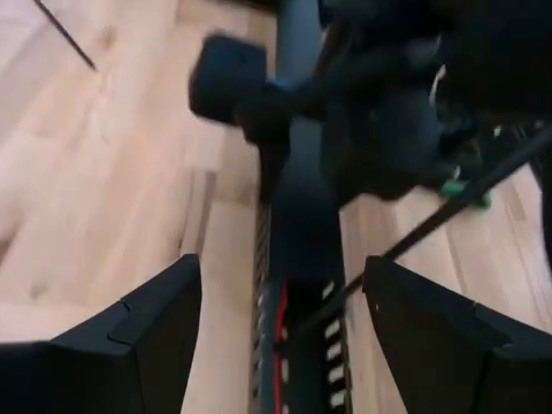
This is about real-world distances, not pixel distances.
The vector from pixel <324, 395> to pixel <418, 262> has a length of sixteen centimetres.
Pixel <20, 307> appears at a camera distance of twenty-three centimetres.
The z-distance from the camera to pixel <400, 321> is nine centimetres.
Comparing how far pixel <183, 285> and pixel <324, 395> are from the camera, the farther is pixel <324, 395>.
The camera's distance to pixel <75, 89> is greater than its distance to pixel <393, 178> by seventeen centimetres.
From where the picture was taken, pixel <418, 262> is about thirty-three centimetres away.
